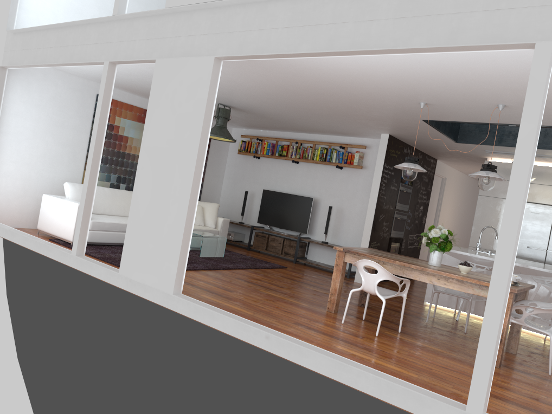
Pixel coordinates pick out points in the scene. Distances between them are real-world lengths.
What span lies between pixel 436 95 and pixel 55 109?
18.7 feet

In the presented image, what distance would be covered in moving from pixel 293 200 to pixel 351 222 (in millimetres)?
1256

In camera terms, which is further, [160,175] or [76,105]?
[76,105]

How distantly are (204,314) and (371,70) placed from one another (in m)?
2.72

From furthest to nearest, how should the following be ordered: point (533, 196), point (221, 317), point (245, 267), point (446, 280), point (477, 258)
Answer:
1. point (533, 196)
2. point (245, 267)
3. point (477, 258)
4. point (446, 280)
5. point (221, 317)

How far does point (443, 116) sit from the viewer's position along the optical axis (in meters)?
5.91

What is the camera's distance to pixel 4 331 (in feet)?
25.3

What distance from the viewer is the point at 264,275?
23.1 feet

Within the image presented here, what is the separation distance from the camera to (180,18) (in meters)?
4.60

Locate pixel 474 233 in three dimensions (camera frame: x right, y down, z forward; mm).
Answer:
(3479, 461, 8415)

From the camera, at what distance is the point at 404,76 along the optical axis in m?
4.57

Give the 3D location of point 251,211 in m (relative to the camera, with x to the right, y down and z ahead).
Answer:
(-0.52, 0.09, 10.19)

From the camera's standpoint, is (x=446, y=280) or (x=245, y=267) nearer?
(x=446, y=280)

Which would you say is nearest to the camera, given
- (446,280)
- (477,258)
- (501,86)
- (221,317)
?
(221,317)

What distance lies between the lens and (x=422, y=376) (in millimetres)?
3699

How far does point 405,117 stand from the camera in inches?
252

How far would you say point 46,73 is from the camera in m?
7.31

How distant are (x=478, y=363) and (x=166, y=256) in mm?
2677

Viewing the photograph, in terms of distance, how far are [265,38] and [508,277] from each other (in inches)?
102

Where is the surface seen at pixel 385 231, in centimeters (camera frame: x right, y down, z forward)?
(191, 43, 838)

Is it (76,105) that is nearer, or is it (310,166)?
(76,105)

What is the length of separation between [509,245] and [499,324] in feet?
1.43

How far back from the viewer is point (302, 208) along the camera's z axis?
9189 millimetres
